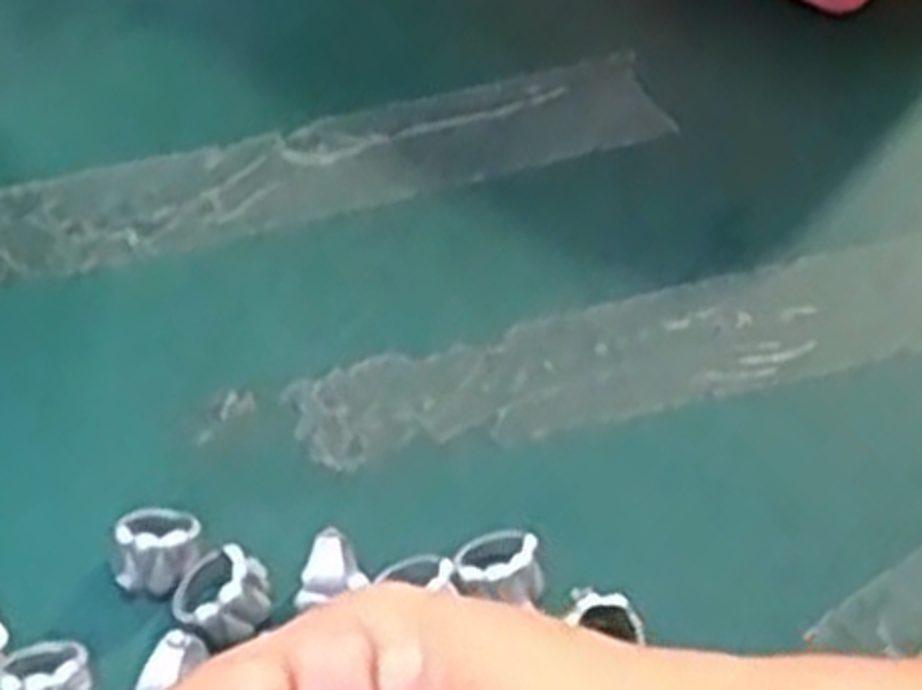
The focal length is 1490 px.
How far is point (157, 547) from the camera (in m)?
0.360
